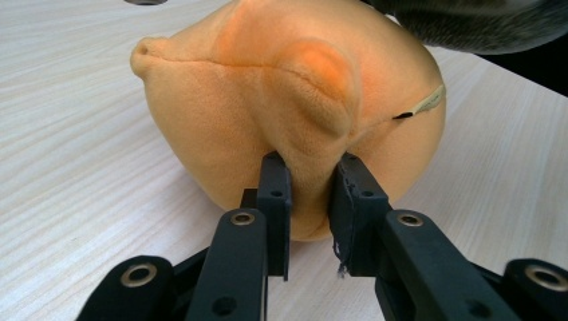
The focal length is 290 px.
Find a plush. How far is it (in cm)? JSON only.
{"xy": [300, 78], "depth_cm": 7.8}
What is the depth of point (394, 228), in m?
0.067
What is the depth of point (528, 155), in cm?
24.7
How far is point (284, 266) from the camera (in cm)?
8.0
